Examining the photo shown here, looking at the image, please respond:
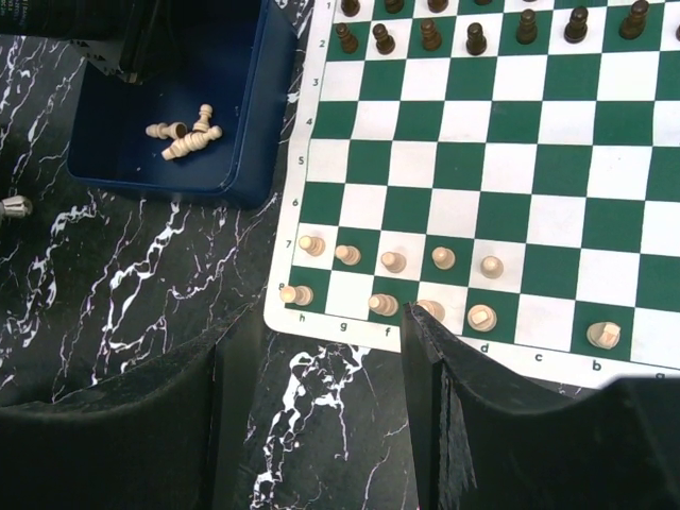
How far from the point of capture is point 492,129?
35.2 cm

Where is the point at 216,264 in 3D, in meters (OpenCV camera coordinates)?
(-0.113, 0.008, 0.424)

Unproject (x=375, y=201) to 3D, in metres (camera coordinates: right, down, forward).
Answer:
(0.029, -0.044, 0.377)

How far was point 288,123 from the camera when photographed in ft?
1.366

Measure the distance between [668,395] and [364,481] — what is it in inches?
14.07

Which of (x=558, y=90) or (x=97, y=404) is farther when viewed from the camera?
(x=558, y=90)

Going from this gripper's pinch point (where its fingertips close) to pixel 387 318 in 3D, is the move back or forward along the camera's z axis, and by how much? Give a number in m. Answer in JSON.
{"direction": "forward", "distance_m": 0.212}

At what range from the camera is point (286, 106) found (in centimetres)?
42.0

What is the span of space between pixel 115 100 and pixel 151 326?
231mm

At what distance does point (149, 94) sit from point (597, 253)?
44.2 cm

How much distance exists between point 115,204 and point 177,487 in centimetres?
45.7

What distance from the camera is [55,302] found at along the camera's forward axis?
1.600ft

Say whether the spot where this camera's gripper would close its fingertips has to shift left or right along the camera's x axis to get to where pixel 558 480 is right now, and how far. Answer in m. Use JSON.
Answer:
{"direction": "right", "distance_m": 0.025}

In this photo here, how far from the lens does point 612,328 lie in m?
0.274

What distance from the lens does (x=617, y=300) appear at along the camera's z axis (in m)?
0.306

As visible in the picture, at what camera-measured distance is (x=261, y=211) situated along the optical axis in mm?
415

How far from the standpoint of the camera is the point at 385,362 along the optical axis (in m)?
0.357

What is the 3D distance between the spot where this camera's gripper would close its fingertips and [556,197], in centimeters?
24.9

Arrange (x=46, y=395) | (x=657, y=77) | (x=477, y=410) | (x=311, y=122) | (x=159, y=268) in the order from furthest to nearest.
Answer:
(x=46, y=395) → (x=159, y=268) → (x=311, y=122) → (x=657, y=77) → (x=477, y=410)

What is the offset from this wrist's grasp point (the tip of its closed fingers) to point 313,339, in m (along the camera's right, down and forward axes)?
(-0.018, 0.051, 0.231)

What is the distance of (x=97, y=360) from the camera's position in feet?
1.500

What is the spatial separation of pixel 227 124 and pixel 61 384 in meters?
0.311

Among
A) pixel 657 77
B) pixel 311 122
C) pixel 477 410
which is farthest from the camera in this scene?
pixel 311 122

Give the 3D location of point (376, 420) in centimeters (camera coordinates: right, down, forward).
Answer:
(2.8, 12.8, 35.4)

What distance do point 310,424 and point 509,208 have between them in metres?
0.230

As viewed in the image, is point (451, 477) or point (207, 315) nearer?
point (451, 477)

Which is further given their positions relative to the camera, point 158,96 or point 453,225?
point 158,96
